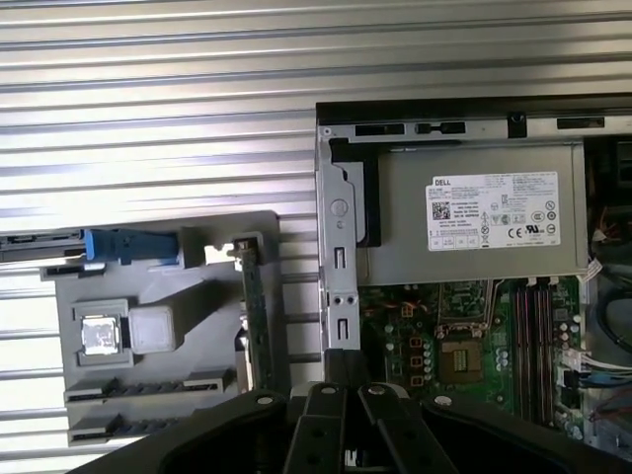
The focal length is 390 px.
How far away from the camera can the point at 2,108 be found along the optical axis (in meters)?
0.375

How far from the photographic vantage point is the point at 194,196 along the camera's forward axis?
0.376 metres

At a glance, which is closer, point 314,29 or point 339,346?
point 339,346

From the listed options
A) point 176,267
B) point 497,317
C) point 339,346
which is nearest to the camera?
point 339,346

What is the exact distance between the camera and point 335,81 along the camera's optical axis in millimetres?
374

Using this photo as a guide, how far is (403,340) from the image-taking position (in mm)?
366

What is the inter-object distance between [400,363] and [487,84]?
0.920 ft

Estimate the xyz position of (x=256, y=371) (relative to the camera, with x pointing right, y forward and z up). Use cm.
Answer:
(-4.7, 30.6, -10.3)

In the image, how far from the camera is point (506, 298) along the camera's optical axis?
36.9 cm

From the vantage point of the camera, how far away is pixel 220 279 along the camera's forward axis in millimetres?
371

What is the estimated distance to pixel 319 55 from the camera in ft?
1.226

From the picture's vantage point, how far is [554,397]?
0.367 meters

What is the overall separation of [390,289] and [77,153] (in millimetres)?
329

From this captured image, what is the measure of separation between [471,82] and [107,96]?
0.353 metres

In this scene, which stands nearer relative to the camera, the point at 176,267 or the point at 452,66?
the point at 176,267

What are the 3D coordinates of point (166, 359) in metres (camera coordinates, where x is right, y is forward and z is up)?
(-0.143, 0.370, -0.113)

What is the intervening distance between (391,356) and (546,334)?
0.147m

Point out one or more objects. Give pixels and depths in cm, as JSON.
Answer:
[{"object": "open black computer case", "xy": [464, 111], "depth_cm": 21.1}]
